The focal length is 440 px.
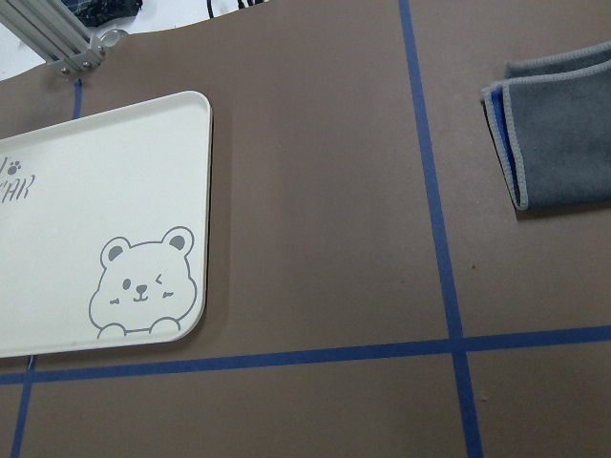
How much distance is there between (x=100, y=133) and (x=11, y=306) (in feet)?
0.689

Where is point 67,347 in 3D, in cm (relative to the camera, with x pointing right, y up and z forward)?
(-22.0, -11.1, 40.6)

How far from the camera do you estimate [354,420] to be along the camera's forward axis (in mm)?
324

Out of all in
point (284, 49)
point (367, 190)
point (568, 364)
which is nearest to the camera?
point (568, 364)

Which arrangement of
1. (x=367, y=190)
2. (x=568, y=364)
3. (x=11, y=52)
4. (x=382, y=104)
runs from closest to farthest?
1. (x=568, y=364)
2. (x=367, y=190)
3. (x=382, y=104)
4. (x=11, y=52)

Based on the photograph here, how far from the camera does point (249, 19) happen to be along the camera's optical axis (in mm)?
507

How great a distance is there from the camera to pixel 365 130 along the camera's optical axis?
40.9cm

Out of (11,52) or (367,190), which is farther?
(11,52)

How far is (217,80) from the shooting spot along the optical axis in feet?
1.601

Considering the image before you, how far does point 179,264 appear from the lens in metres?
0.414

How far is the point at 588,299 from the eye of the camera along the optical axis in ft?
1.010

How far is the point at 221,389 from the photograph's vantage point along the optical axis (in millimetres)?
362

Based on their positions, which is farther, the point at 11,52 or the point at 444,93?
the point at 11,52

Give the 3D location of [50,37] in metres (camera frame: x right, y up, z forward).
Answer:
(-0.299, 0.222, 0.512)

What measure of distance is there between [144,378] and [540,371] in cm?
31.4

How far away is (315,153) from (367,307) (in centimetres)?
15.4

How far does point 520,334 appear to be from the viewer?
0.313m

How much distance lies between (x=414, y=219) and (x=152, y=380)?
10.36 inches

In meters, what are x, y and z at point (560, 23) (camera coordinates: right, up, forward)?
(0.226, 0.182, 0.390)

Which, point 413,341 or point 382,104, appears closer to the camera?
point 413,341

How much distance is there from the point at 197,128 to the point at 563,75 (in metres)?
0.344

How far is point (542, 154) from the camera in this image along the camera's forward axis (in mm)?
339

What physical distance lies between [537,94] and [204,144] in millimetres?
311
